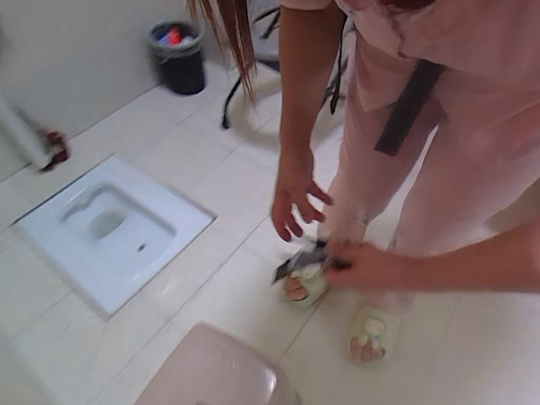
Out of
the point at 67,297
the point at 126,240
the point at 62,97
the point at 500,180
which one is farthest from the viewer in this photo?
the point at 62,97

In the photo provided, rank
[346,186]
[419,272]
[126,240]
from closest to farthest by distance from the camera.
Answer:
[419,272], [346,186], [126,240]

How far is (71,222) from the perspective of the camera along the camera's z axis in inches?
50.47

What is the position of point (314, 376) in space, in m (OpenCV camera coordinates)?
(0.114, 0.446, 0.876)

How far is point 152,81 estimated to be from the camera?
1699 mm

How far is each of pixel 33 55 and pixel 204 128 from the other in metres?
0.716

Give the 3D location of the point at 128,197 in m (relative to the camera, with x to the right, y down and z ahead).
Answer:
(-0.597, -0.021, 1.442)

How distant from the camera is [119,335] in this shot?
3.026 ft

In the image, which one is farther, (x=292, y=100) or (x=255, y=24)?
(x=255, y=24)

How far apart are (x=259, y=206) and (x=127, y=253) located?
1.621 ft

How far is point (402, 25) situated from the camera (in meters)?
0.238

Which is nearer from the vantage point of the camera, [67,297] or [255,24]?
[67,297]

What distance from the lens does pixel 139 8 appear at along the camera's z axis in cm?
153.8

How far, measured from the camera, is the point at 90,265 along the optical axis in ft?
3.757

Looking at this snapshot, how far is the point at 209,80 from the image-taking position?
172.6 cm

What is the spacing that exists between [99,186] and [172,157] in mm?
345

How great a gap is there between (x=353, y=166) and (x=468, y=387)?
677 millimetres

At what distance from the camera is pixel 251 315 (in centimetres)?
95.1

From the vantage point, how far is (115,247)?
1225 mm

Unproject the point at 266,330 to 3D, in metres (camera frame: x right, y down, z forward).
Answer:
(-0.010, 0.350, 0.934)

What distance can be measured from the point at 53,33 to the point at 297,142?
1.298 meters

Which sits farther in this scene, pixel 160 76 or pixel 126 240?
pixel 160 76

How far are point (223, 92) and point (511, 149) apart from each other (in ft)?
4.911
